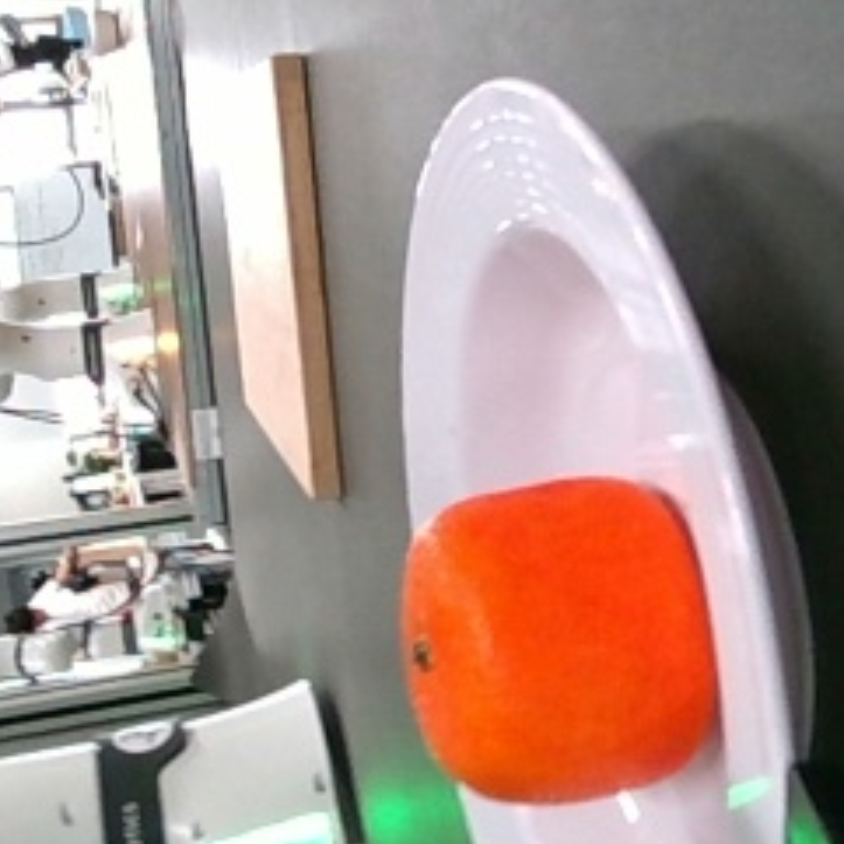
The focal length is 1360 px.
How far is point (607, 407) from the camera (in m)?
0.304
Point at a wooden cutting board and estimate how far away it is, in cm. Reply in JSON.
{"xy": [271, 159], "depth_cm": 73.9}
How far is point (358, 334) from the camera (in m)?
0.636
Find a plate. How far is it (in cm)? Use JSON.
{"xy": [558, 362], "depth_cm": 32.2}
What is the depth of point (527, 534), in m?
0.265
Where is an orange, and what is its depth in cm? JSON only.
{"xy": [558, 614], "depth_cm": 25.5}
